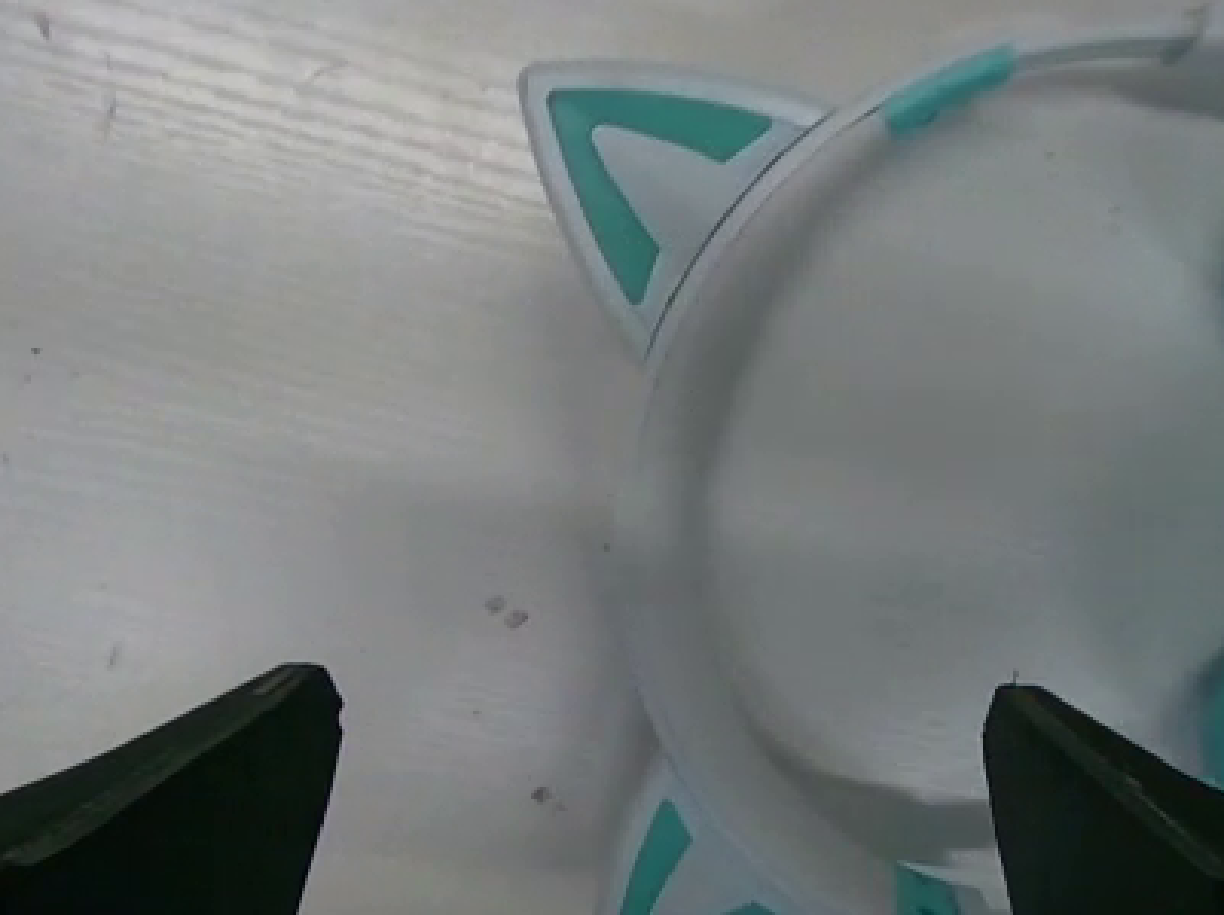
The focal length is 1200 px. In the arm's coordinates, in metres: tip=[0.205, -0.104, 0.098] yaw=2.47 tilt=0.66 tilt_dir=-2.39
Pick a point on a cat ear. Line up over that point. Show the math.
Cat ear: at (685, 907)
Spot straight below the gripper: (620, 545)
Error right in the image ≈ 0.011 m
Error up in the image ≈ -0.065 m
Image right, in the arm's axes = (cos(yaw), sin(yaw)) = (cos(2.47), sin(2.47)) = (-0.783, 0.622)
Image up, in the arm's axes = (-sin(yaw), cos(yaw)) = (-0.622, -0.783)
Move = error right · image right + error up · image up = 0.011 · (-0.783, 0.622) + (-0.065) · (-0.622, -0.783) = (0.032, 0.058) m
Target = tip + move = (0.205, -0.104) + (0.032, 0.058) = (0.237, -0.046) m
Distance to move = √(0.032² + 0.058²) = 0.066 m
Lined up before moving (within 0.02 m)? 0.066 ≥ 0.02, so no
